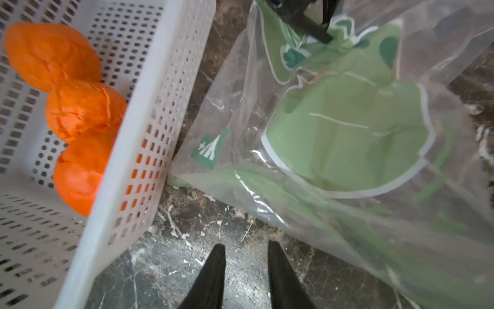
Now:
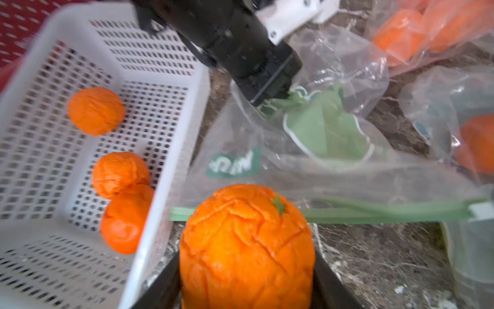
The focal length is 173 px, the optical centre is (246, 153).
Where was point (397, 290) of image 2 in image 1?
[479, 281]
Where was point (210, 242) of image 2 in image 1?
moved
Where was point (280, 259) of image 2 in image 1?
moved
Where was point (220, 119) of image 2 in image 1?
[230, 50]
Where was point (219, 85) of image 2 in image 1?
[228, 7]
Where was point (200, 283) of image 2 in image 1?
moved
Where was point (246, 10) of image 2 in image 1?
out of view
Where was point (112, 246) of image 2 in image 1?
[70, 204]
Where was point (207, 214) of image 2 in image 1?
moved
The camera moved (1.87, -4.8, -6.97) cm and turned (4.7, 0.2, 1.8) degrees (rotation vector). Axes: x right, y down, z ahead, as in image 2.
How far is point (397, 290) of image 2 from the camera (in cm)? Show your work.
Match in image 1: (479, 281)
Lens distortion: small, but non-square pixels can throw off triangulation
Depth by eye ≈ 20.9 cm
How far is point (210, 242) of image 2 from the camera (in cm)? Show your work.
Match in image 1: it moved, so can't triangulate
Depth by eye ≈ 6.7 cm
